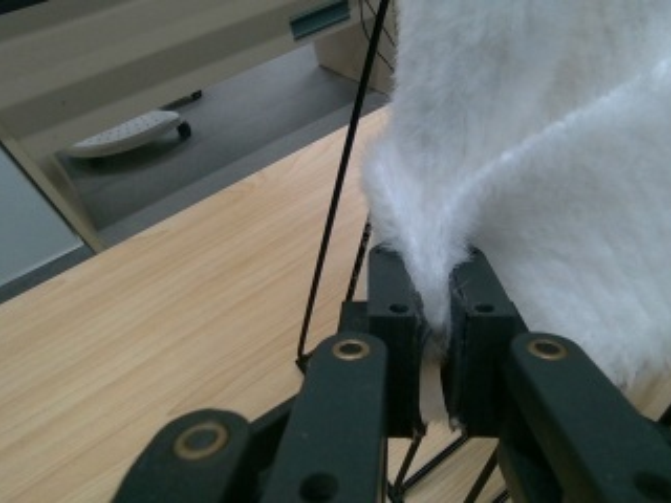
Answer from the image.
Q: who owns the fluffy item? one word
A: Unknown
Q: The surface at [223, 290] is further than the surface at [42, 439] by how much?
A: Roughly 55 millimetres.
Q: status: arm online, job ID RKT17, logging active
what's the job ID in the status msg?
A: The job ID is RKT17.
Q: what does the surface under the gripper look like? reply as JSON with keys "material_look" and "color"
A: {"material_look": "wood grain", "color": "light tan"}
Q: distance camera the white fur @ [600, 179]
A: Roughly 104 millimetres.
Q: Let me know the depth of the surface at [22, 283].
A: Roughly 1283 millimetres.
Q: How far away from the viewer does the surface at [437, 361] sit?
A: Roughly 89 millimetres.
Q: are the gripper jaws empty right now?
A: No, they're holding something.
